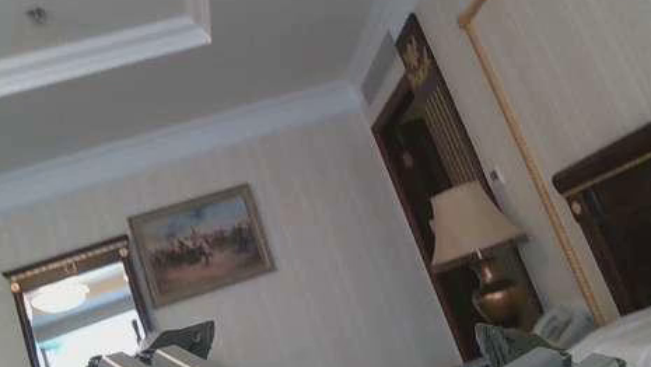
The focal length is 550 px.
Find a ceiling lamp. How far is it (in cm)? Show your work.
Location: (59, 297)
Endpoints: (32, 306), (88, 288)
Apparent size = √((88 - 32)² + (306 - 288)²) = 59 px
Actual size ≈ 33.1 cm
Depth = focal length × actual size / apparent size = 550 × 33.1 / 59 = 308.6 cm
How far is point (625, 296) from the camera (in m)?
1.831
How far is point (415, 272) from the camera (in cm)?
363.1
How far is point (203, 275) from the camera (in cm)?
343.7
